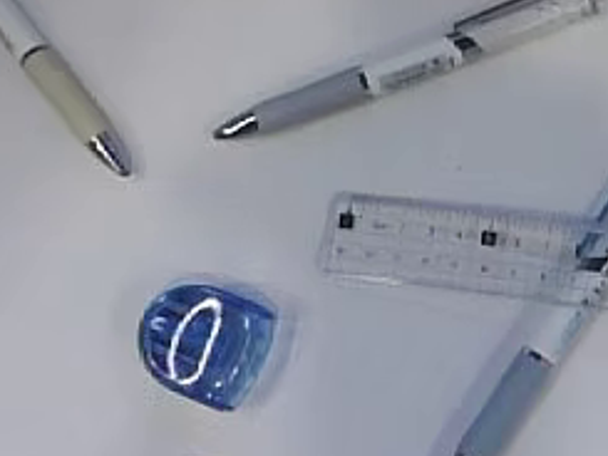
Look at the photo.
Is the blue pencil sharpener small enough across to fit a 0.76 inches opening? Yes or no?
No

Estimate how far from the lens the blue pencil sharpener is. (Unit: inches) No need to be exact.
15

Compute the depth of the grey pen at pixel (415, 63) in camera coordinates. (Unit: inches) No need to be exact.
16

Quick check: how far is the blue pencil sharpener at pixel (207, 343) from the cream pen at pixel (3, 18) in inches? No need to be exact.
6

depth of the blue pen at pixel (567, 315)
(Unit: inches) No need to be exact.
15

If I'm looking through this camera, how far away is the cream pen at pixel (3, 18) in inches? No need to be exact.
17

